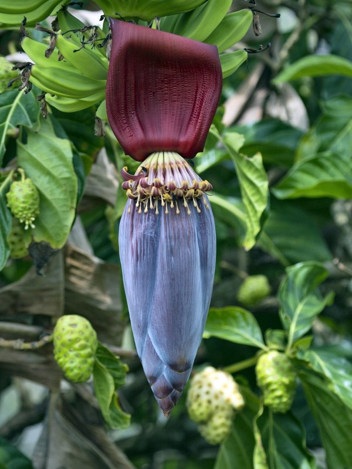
<question>Need the closer of the green leaf seen at (50, 183) and the green banana seen at (65, 82) to the camera.</question>
<answer>the green banana</answer>
<question>Need the closer of the banana flower seen at (165, 195) and the green bumpy fruit seen at (213, 403) to the camera.</question>
<answer>the banana flower</answer>
<question>Need the closer of the spot at pixel (290, 292) and the spot at pixel (283, 248) to the camera.</question>
<answer>the spot at pixel (290, 292)</answer>
<question>Need the closer of the spot at pixel (220, 385) and the spot at pixel (57, 0) to the camera.</question>
<answer>the spot at pixel (57, 0)</answer>
<question>Please give distance of the green banana seen at (65, 82) from the spot at pixel (220, 385). (Unit: feet)</question>
<answer>2 ft</answer>
<question>Next, the distance between the banana flower seen at (165, 195) and the green bumpy fruit seen at (213, 403). (Unit: feet)</question>
<answer>2 ft</answer>
